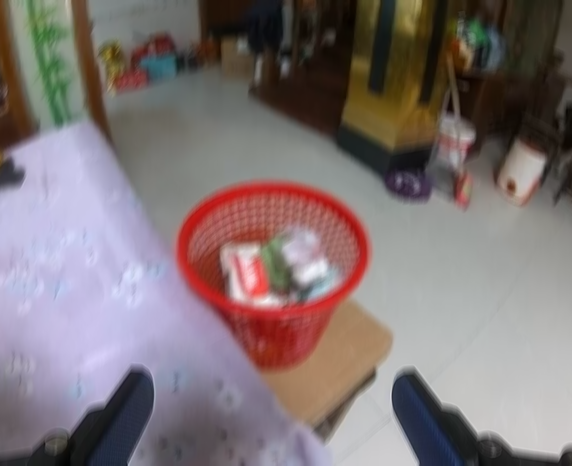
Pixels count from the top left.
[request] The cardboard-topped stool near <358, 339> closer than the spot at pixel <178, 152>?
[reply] yes
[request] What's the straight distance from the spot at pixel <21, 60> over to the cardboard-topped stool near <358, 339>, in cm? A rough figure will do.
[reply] 127
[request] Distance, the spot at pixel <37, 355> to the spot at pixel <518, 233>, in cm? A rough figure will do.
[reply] 224
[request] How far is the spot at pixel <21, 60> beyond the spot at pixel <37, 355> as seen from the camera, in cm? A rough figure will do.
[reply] 49
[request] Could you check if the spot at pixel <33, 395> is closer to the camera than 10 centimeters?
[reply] no
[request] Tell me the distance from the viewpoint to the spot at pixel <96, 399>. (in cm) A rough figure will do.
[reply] 23
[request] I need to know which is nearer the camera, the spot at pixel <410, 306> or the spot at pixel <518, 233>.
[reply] spot at pixel <410, 306>
